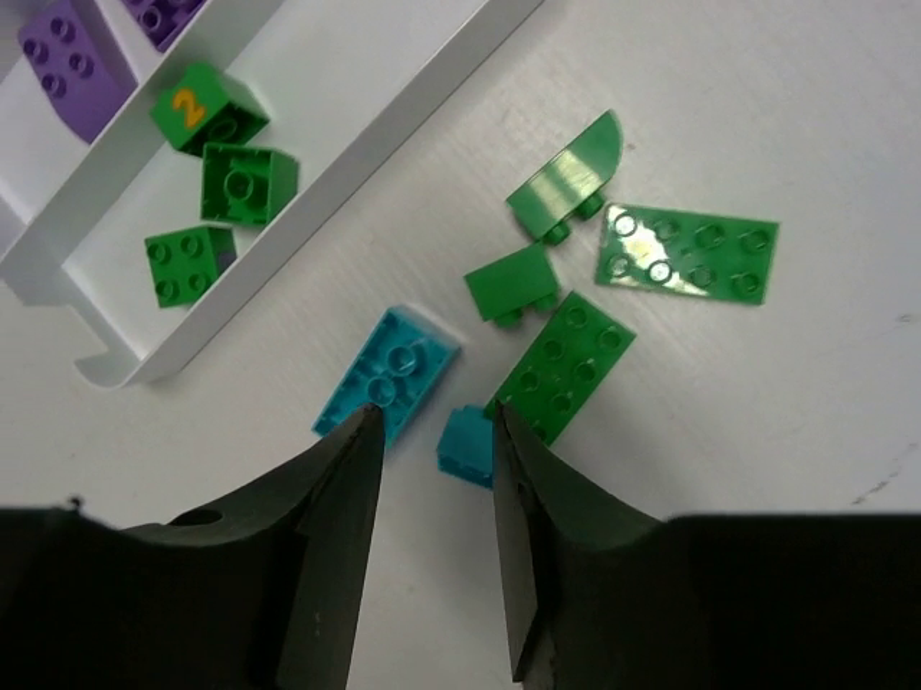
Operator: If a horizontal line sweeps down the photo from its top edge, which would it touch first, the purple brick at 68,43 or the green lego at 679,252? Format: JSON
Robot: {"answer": "the purple brick"}
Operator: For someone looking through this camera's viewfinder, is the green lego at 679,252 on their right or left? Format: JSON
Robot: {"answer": "right"}
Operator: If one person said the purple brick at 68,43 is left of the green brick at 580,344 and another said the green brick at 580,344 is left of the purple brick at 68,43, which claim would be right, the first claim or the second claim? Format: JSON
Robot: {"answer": "the first claim"}
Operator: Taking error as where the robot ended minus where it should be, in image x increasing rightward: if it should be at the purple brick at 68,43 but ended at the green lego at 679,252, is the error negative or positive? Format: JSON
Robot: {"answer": "positive"}
